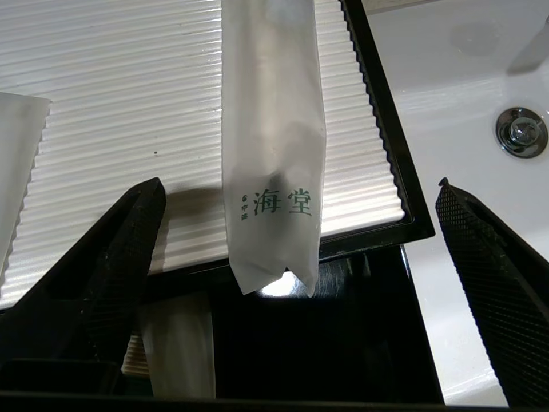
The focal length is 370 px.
In terms of distance to the camera, which is greater: the long slim packet at column 273, row 143 or the shallow black drawer at column 316, row 343?
Answer:
the shallow black drawer
